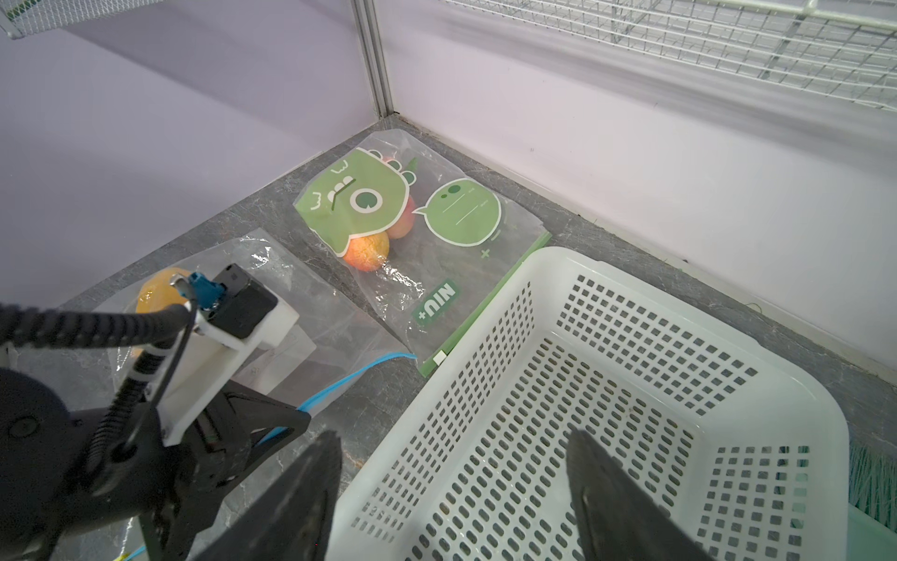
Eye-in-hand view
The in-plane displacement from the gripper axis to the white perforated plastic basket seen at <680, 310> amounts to 21 centimeters to the right and 7 centimeters down.
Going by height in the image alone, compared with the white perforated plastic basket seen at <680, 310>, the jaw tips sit lower.
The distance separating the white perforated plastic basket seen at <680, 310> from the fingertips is 29 centimeters.
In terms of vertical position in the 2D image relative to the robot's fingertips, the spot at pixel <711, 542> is further down.
